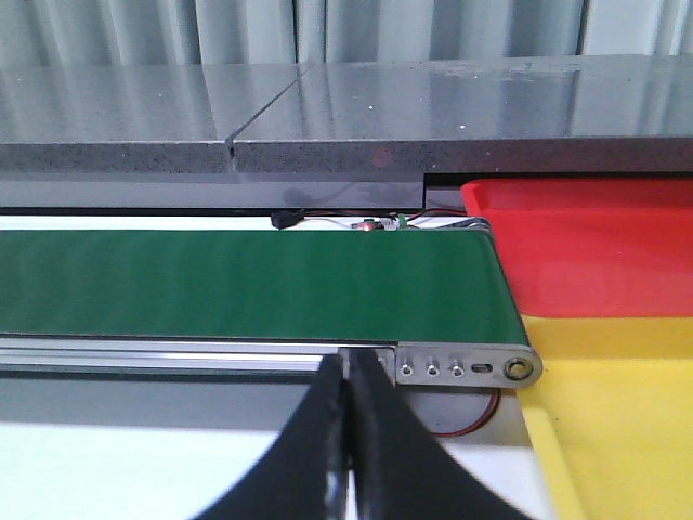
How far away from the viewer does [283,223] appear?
625 millimetres

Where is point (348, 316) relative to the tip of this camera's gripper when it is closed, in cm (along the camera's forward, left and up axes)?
(21.5, 0.0, -1.1)

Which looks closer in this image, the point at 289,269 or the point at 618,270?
the point at 289,269

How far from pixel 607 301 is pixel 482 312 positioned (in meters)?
0.177

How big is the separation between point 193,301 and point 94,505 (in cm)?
12.7

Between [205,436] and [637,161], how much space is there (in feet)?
1.666

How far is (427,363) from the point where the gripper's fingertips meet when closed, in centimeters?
19.5

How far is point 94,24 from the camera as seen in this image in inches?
49.90

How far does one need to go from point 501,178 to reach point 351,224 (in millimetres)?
177

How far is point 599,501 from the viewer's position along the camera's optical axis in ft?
0.943

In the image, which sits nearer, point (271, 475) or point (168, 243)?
point (271, 475)

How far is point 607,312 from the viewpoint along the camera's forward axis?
1.276 feet

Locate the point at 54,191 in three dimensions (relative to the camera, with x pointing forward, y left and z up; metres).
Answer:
(0.663, 0.355, 0.069)

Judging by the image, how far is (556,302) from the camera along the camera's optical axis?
1.464ft

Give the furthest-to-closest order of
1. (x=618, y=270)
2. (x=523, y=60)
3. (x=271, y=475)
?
(x=523, y=60) → (x=618, y=270) → (x=271, y=475)

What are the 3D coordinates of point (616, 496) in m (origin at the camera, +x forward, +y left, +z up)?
(0.289, -0.147, -0.134)

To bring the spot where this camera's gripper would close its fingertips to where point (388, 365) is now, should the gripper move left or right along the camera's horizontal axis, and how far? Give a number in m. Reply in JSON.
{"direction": "right", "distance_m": 0.023}

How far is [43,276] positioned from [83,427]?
11.6 centimetres

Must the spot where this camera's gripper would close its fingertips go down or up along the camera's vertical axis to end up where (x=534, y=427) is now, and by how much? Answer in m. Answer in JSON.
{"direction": "down", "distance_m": 0.070}

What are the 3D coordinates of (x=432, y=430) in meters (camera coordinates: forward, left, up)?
(0.337, -0.056, -0.115)

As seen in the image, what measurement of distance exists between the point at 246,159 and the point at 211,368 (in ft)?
1.125

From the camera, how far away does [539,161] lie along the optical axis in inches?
22.93

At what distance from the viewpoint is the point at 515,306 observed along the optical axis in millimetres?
336

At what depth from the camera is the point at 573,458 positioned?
0.313m

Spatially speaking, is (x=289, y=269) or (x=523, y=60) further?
(x=523, y=60)

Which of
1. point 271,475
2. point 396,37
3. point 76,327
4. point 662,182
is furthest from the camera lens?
point 396,37

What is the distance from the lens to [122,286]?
37.6cm
